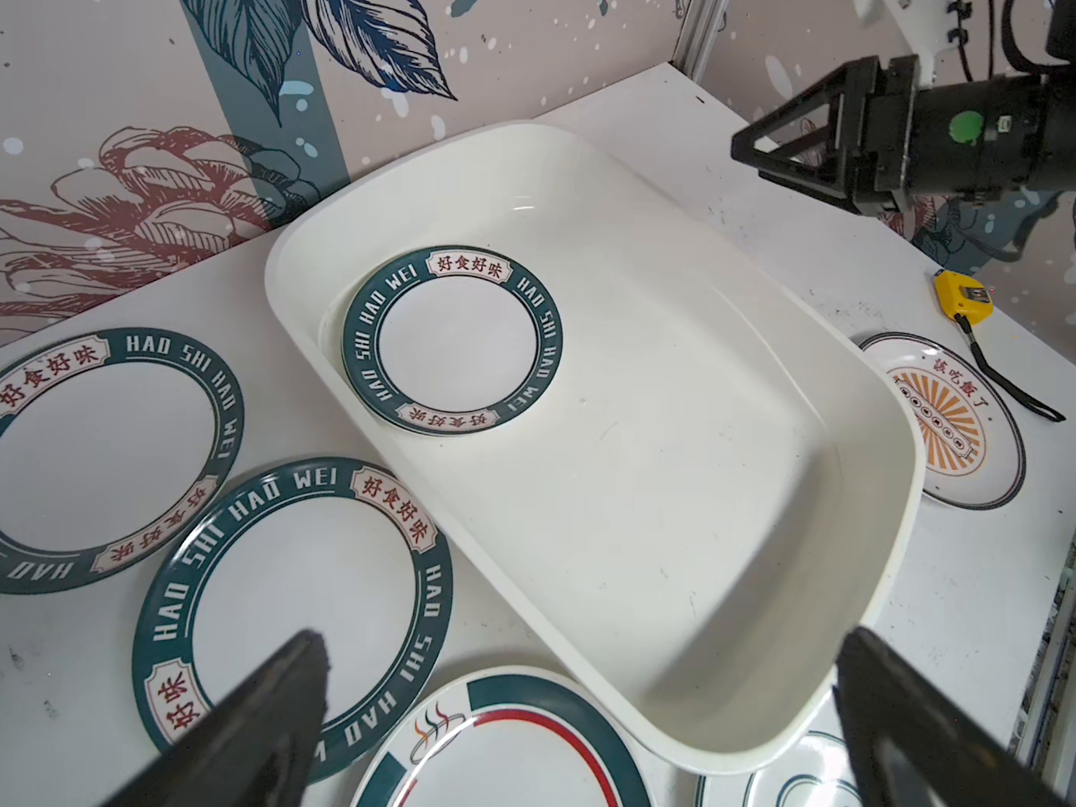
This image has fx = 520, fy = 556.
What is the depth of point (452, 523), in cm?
30.3
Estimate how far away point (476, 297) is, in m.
0.479
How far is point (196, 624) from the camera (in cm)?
32.2
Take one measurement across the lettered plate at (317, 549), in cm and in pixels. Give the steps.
Physical span ≈ 18.0 cm
Edges: (154, 581), (442, 645)
Span in pixels = √((442 − 154)² + (645 − 581)²) = 295 px
